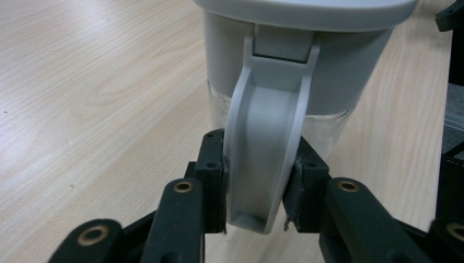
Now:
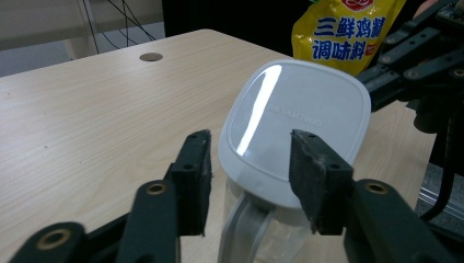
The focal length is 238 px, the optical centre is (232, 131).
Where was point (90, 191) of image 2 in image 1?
[23, 144]
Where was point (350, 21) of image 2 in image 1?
out of view
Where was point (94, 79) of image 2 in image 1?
[15, 14]
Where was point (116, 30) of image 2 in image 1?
out of view
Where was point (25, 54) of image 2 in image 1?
out of view
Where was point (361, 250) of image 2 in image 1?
on the gripper
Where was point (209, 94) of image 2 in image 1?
[171, 12]
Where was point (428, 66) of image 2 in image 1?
out of view
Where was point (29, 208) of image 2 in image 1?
out of view
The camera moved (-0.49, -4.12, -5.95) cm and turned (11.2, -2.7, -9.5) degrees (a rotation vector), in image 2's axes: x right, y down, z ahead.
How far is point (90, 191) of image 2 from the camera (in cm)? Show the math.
In image 1: (23, 144)
Lens distortion: small
Corrected for the turn = (23, 144) rotated by (-11.2, 2.7, 9.5) degrees = (36, 157)
Disparity in x = 36 − 90 = -54 px
Pixels from centre = 36 − 232 = -196 px
Depth = (focal length × move right − pixels from centre × move ahead) / disparity = (238 × (-0.49) − (-196) × (-5.95)) / (-54) = (-116.62 − 1166.2) / (-54) = -1282.82 / (-54) = 23.8 cm
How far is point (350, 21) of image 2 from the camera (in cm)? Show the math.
In image 1: out of view, so can't triangulate
Depth by eye ≈ 26.2 cm
